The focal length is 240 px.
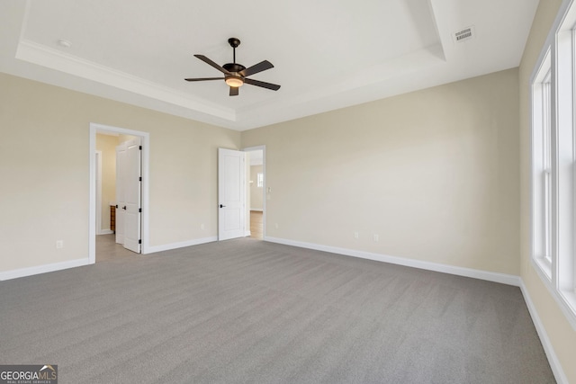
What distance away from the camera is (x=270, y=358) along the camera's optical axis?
5.99ft

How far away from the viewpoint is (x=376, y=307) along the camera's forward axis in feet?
8.64

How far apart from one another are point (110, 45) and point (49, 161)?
2085mm

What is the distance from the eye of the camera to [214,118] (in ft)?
18.2

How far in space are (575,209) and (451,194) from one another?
2.35m

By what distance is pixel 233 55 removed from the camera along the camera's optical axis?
10.9 feet

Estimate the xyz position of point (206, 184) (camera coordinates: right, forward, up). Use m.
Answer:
(-2.00, 5.93, 0.18)

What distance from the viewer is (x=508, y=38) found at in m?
2.66

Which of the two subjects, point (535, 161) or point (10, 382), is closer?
point (10, 382)

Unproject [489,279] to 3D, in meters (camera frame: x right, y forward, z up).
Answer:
(2.80, 3.36, -1.22)

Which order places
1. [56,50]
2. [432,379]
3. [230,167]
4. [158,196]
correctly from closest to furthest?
[432,379] < [56,50] < [158,196] < [230,167]

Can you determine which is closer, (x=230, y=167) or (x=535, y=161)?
(x=535, y=161)

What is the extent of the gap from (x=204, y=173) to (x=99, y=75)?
2704 mm

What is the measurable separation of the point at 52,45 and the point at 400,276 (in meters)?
5.70

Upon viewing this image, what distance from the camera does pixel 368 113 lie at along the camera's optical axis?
4.48 metres

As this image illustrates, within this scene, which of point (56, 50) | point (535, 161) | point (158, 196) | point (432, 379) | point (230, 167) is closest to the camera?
point (432, 379)

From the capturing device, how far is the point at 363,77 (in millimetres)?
3801

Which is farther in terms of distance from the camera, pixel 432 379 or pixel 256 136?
pixel 256 136

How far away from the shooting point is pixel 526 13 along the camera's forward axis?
2307 millimetres

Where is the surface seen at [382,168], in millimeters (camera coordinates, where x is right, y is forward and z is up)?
(1699, 4316, 419)

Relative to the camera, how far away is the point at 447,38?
2.67m

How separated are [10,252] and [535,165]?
21.7ft

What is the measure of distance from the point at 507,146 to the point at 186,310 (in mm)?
4488
